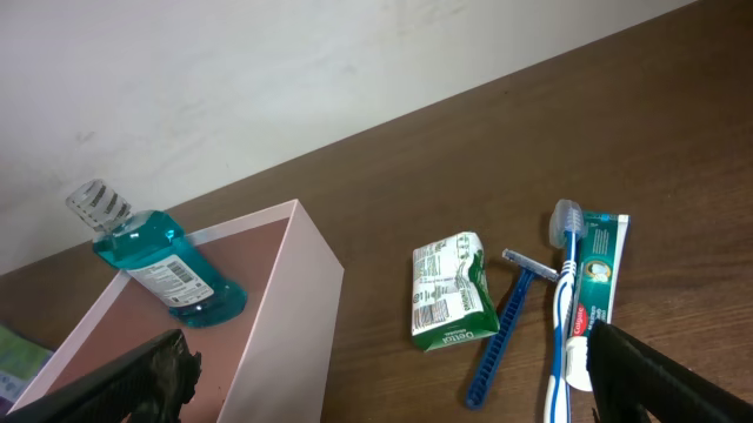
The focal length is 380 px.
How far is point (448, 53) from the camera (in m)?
0.56
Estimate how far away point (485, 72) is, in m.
0.57
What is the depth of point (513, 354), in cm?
24.5
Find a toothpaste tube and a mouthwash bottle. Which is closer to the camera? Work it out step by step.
Toothpaste tube: pixel (600, 247), depth ≈ 26.3 cm
Mouthwash bottle: pixel (142, 244), depth ≈ 31.8 cm
Depths: 26.3 < 31.8
Closer: toothpaste tube
